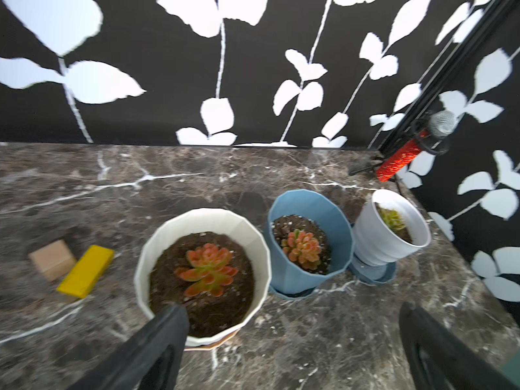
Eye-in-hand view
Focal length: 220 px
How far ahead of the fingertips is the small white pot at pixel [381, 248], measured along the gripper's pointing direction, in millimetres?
Roughly 259 mm
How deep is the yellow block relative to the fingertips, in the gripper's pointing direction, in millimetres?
Roughly 135 mm
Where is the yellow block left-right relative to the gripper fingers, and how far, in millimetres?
268 mm to the left
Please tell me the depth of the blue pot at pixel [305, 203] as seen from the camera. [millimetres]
Roughly 380 mm
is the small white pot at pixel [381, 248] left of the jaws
No
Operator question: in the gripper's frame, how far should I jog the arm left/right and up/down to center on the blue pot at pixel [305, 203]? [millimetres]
23 mm to the right / 105 mm down
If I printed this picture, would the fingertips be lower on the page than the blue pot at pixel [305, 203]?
Yes
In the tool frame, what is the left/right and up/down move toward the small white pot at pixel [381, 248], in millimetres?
168 mm to the right / 192 mm down
